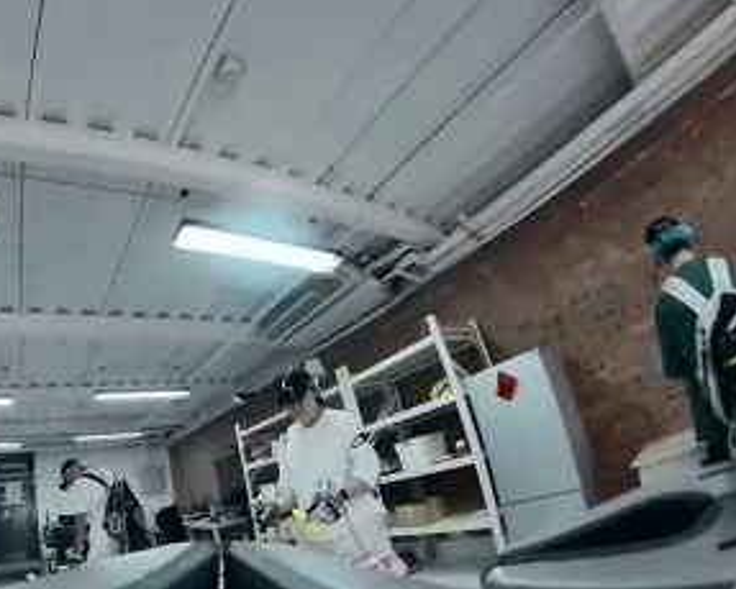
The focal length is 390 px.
Question: Find the real distance, not the image one, between the surface at [352, 336] and the surface at [388, 157]. Use meters. Answer in JSON.
Answer: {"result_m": 2.11}

Question: I wonder if the surface at [352, 336] is further away from the camera than the surface at [450, 131]. Answer in JSON.
Answer: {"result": true}

Question: Camera-to-surface at [388, 157] range, in meters? Answer in JSON.
Answer: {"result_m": 2.68}

Question: In terms of distance from the camera, does the surface at [562, 339] exceed the surface at [93, 211]? Answer in JSON.
Answer: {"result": true}

Question: Give me the range from the camera to the surface at [552, 475]. Use meters. Answer in JSON.
Answer: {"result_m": 2.31}

Question: What's the camera's distance to the surface at [470, 569], in meters? Answer in JSON.
Answer: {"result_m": 2.70}

Question: What's the spatial distance between the surface at [562, 339] and the surface at [93, 211], in meters? Answer in JSON.
Answer: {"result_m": 3.38}

